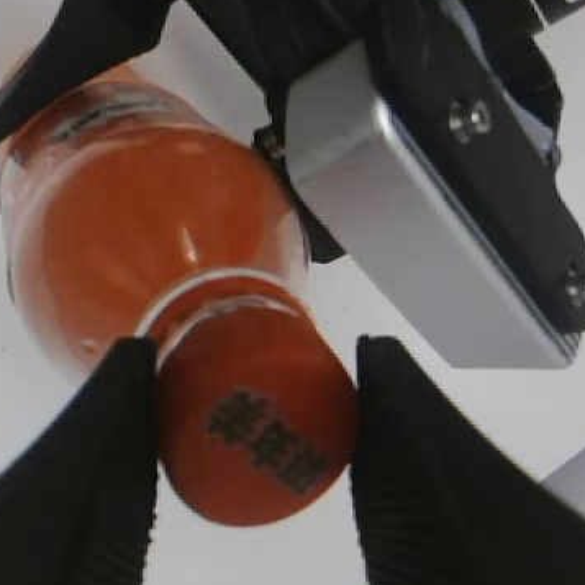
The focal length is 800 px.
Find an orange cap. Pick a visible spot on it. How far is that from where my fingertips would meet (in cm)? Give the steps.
Where the fingertips would meet: pixel (259, 406), depth ≈ 12.1 cm
Orange cap: pixel (258, 402), depth ≈ 10.7 cm
Forward = object depth - fingertip depth = 10.7 - 12.1 = -1.4 cm
Right of the fingertips ≈ 0.0 cm
Down from the fingertips ≈ -0.4 cm
Straight-line distance = √(forward² + right² + down²) = √((-1.4)² + 0.0² + (-0.4)²) = 1.5 cm
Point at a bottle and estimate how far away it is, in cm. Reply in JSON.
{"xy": [149, 225], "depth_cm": 14.8}
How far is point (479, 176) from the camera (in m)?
0.131
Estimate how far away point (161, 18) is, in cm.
18.7
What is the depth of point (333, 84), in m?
0.129
